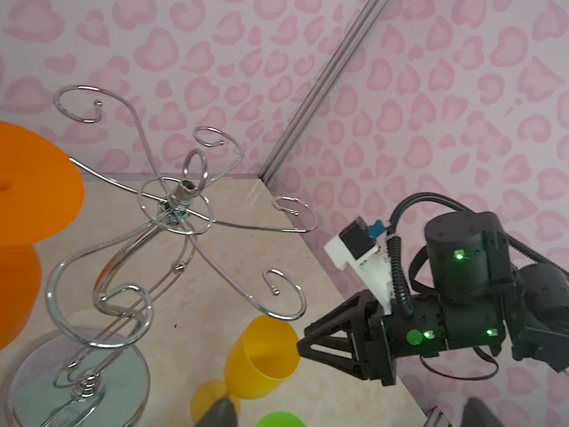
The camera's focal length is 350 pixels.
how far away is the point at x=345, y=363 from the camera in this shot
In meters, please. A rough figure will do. Approx. 0.35 m.
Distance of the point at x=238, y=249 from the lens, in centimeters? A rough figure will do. Approx. 79 cm.
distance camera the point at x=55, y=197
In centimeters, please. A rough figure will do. Approx. 23 cm.
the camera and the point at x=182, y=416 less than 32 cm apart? No.
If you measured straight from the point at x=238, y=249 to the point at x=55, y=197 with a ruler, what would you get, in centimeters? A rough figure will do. Approx. 56 cm.
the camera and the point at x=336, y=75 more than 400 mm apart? Yes.
